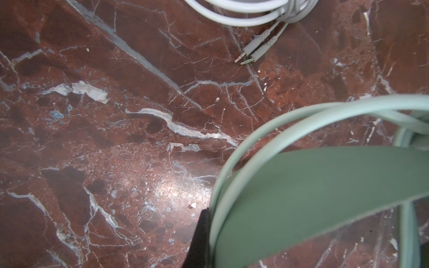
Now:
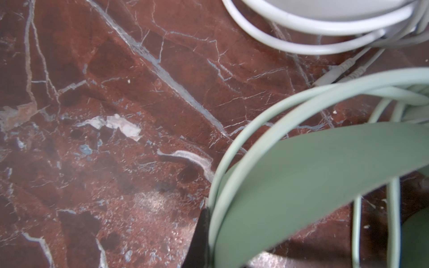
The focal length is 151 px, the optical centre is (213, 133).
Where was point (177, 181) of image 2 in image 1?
[145, 132]
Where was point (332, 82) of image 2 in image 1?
[255, 48]
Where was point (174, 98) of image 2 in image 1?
[133, 64]
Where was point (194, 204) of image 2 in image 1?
[162, 149]
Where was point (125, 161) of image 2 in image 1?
[97, 121]
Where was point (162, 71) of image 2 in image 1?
[119, 40]
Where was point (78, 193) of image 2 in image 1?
[58, 153]
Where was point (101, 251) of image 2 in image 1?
[89, 194]
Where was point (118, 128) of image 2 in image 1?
[85, 94]
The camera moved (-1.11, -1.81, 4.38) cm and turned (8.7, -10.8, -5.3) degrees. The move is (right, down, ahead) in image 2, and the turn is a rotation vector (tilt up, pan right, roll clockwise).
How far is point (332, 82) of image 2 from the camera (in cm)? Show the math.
Match in image 1: (255, 48)
Lens distortion: small, but non-square pixels can throw off triangulation
Estimated depth: about 12.1 cm
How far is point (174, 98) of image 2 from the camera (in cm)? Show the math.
Match in image 1: (133, 64)
Lens distortion: small, but non-square pixels can throw off triangulation
Estimated depth: about 12.8 cm
